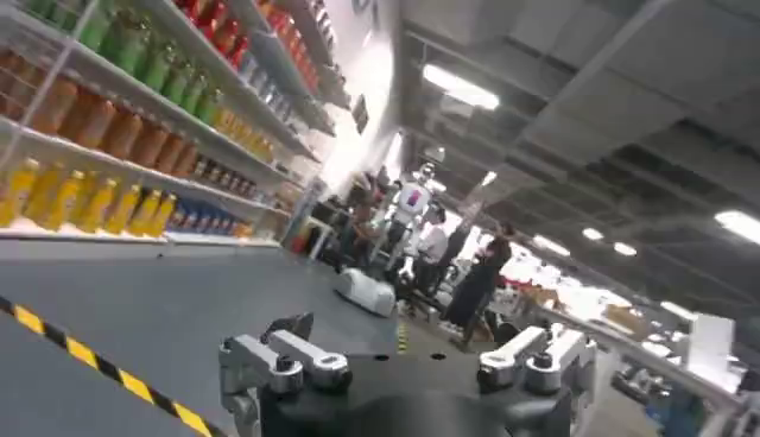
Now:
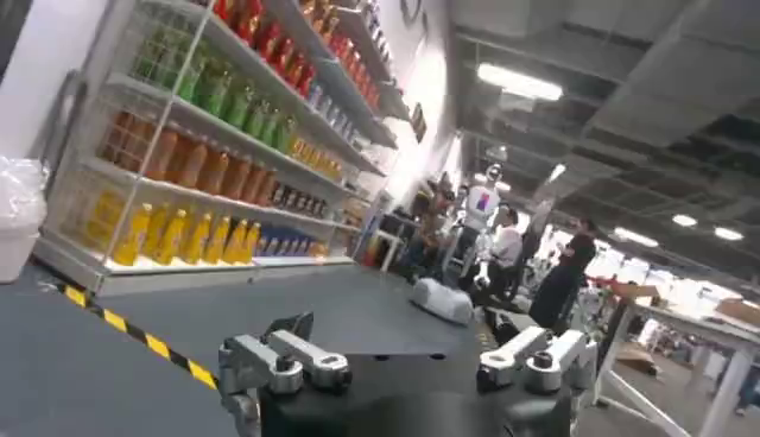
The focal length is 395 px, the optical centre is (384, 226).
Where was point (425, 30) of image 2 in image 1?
[375, 21]
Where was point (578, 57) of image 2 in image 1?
[516, 71]
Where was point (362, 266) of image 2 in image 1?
[289, 251]
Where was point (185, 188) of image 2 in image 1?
[85, 147]
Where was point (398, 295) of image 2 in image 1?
[323, 283]
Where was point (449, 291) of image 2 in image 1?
[374, 283]
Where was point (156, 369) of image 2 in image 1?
[20, 345]
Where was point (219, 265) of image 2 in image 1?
[122, 236]
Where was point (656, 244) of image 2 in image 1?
[568, 253]
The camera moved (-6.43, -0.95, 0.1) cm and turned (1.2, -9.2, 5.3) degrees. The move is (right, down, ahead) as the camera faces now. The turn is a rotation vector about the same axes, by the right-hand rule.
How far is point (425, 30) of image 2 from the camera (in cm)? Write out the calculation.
Same point in image 1: (375, 21)
Lens distortion: small
With the camera's turn undone = (375, 21) rotated by (-1.2, 9.2, -5.3) degrees = (420, 29)
Disparity in x = 420 − 425 = -5 px, too small to triangulate
Depth by eye ≈ 422.0 cm
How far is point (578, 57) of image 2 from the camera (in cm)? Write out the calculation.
Same point in image 1: (516, 71)
Lens distortion: small
With the camera's turn undone = (516, 71) rotated by (-1.2, 9.2, -5.3) degrees = (574, 55)
Disparity in x = 574 − 578 = -4 px, too small to triangulate
Depth by eye ≈ 433.7 cm
